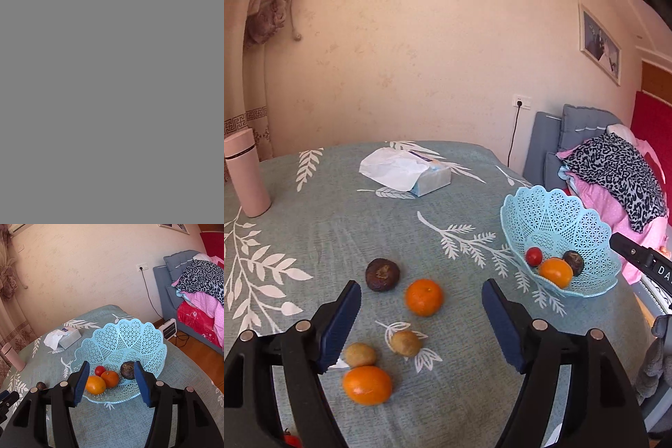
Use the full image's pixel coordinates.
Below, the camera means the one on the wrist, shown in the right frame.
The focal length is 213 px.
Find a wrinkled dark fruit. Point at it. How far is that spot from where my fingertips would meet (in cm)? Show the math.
Where the fingertips would meet: pixel (420, 283), depth ≈ 13.1 cm
Wrinkled dark fruit: pixel (383, 275), depth ≈ 23.2 cm
Forward = object depth - fingertip depth = 23.2 - 13.1 = 10.1 cm
Right of the fingertips ≈ -4.2 cm
Down from the fingertips ≈ 1.8 cm
Distance = √(forward² + right² + down²) = √(10.1² + (-4.2)² + 1.8²) = 11.1 cm
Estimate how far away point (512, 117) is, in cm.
122.1
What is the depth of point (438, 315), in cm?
21.8
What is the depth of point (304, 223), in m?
0.31
